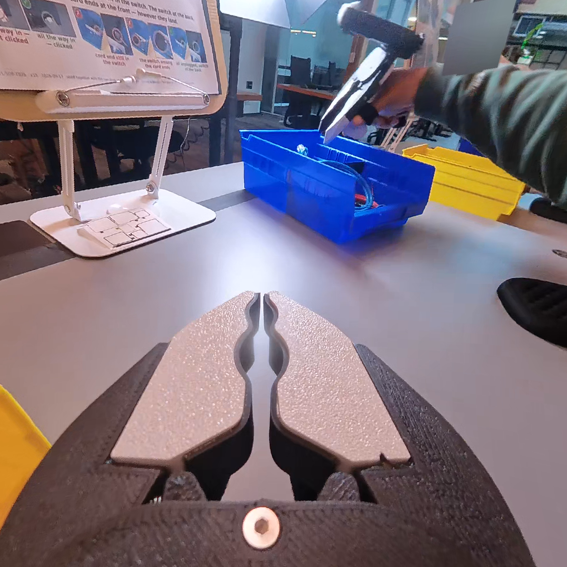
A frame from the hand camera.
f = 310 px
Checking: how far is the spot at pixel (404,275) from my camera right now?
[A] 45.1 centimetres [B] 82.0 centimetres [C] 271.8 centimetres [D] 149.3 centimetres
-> A
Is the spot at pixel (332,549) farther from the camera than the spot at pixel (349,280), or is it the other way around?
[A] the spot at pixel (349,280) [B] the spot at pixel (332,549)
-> A
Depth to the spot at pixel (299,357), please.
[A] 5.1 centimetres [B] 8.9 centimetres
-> B
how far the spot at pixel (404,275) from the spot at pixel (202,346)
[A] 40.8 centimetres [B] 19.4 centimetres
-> A
